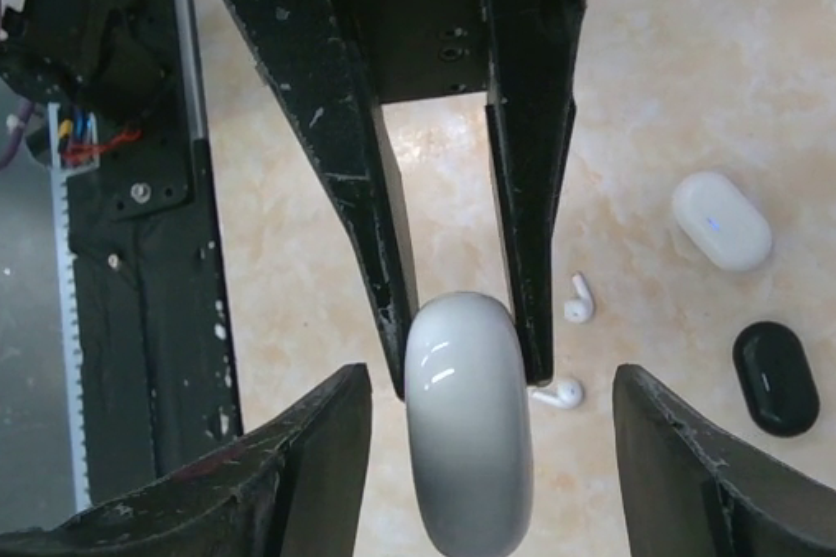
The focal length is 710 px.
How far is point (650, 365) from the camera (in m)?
0.438
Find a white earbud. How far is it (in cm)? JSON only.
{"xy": [581, 305], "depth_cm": 44.3}
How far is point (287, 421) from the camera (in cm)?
10.7
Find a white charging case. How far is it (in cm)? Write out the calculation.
Position in the image: (718, 215)
Edge pixels: (683, 180), (759, 262)
Apparent span = sqrt((759 - 683)^2 + (262 - 180)^2) = 112 px
Real span: about 6.6 cm
Depth = focal length * real span / apparent span = 710 * 6.6 / 112 = 41.8 cm
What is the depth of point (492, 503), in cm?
13.1
